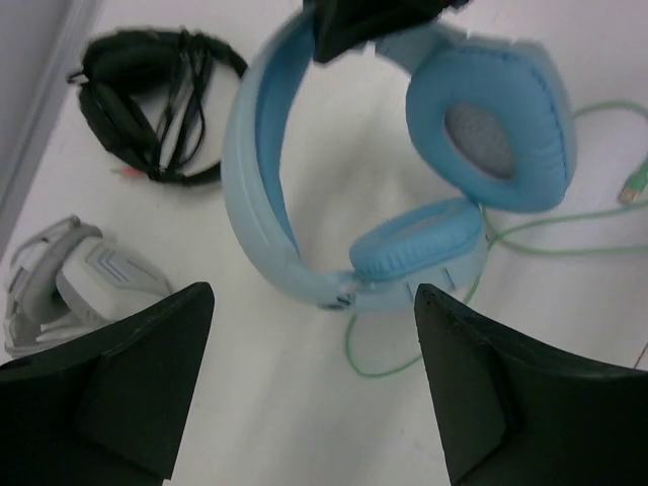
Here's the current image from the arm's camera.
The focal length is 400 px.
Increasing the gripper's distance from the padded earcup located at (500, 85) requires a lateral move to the left.
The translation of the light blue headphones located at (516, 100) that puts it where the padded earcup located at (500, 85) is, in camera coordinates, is 0.8 centimeters left, 0.8 centimeters up and 0.1 centimeters forward.
